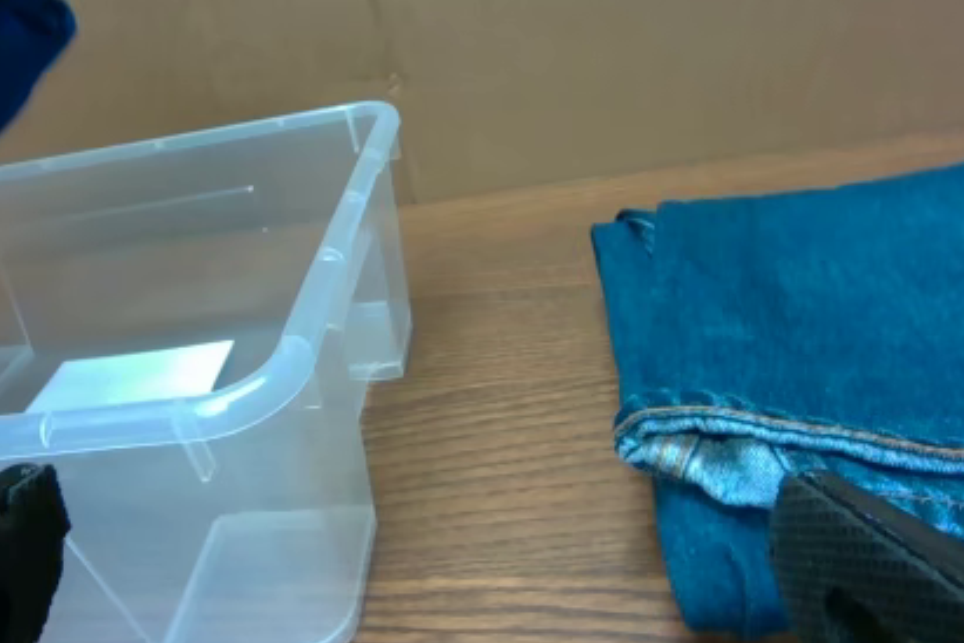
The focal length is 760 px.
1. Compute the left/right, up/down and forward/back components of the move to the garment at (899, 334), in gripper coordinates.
19.8 centimeters right, 9.7 centimeters down, 19.5 centimeters forward
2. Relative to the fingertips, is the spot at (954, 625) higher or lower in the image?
lower
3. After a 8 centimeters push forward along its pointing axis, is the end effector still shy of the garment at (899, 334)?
yes
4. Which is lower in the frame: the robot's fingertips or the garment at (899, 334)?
the robot's fingertips
